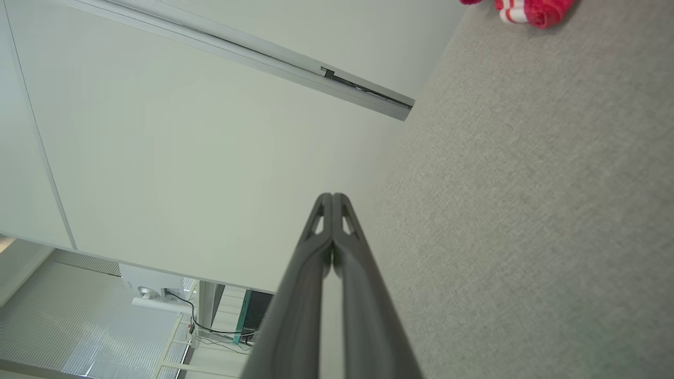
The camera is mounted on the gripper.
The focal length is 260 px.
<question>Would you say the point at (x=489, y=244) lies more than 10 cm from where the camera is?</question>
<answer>yes</answer>
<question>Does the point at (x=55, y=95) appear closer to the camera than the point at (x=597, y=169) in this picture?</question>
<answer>no</answer>
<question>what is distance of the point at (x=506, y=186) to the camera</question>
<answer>about 18.4 cm</answer>
